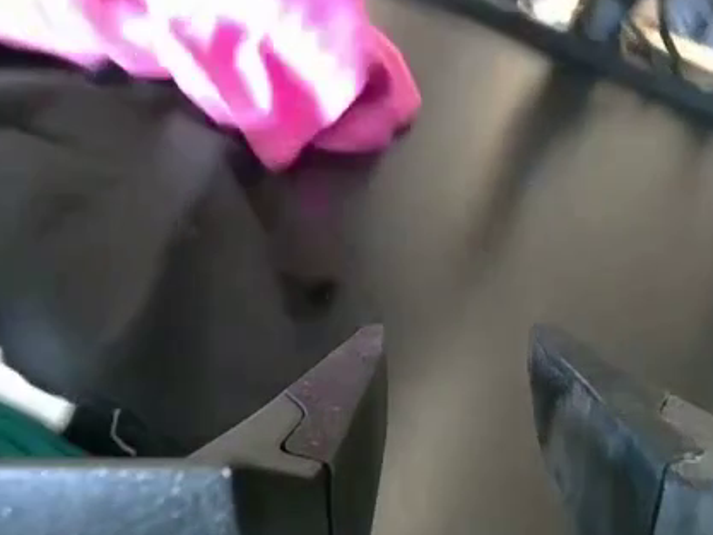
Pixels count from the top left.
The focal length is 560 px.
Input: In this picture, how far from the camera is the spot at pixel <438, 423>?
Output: approx. 10.3 inches
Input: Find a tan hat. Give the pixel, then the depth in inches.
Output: no tan hat visible
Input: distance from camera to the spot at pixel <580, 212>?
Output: approx. 15.1 inches
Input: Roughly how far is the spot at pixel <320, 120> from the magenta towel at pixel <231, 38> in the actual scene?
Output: approx. 2.7 inches
